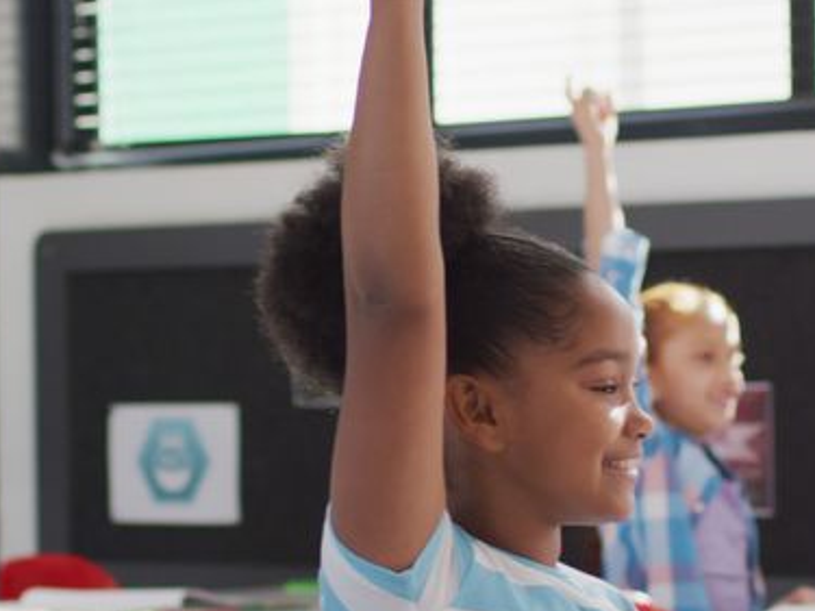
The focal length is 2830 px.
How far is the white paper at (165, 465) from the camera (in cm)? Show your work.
Edges: (106, 464), (241, 464)
Actual size ≈ 24.8 cm
Size in the image = 241 − 106 = 135 px
Distance from the camera = focal length × actual size ÷ size in the image = 2830 × 24.8 ÷ 135 = 519.9 cm
